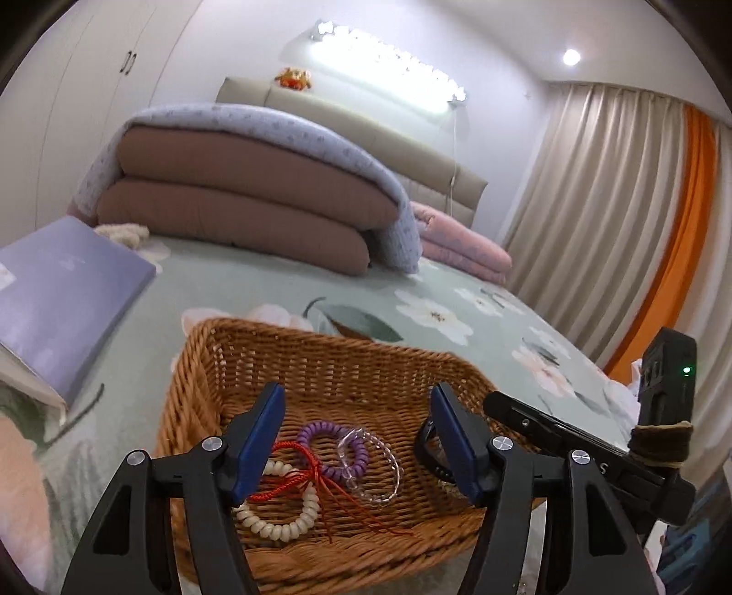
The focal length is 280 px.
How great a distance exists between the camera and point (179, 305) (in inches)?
11.68

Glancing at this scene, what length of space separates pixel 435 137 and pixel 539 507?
6.928 ft

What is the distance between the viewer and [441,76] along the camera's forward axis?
54.68 inches

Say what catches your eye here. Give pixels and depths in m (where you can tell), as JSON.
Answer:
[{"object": "cream bead bracelet", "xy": [279, 527]}, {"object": "floral bedspread", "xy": [458, 316], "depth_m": 0.669}, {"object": "red cord", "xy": [320, 481]}, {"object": "wicker basket", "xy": [320, 362], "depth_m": 0.239}, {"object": "clear bead bracelet", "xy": [380, 462]}, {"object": "purple coil band", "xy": [334, 440]}]

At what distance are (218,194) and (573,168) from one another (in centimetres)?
230.8

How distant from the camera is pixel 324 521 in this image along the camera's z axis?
0.462 feet

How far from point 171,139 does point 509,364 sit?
2.622 ft

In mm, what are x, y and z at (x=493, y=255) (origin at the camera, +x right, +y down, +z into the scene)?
(710, -305, 1367)

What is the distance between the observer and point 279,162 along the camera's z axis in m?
0.47

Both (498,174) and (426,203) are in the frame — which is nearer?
(426,203)

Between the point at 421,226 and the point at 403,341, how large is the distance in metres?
1.00

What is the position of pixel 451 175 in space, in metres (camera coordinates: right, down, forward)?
(0.627, -0.946, 1.711)

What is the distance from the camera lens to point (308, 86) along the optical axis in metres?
1.29

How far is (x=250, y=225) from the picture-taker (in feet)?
1.62

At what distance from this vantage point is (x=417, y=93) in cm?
149.1

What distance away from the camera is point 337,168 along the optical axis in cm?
53.6

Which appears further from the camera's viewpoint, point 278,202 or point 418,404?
point 278,202

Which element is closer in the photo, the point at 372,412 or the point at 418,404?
the point at 372,412
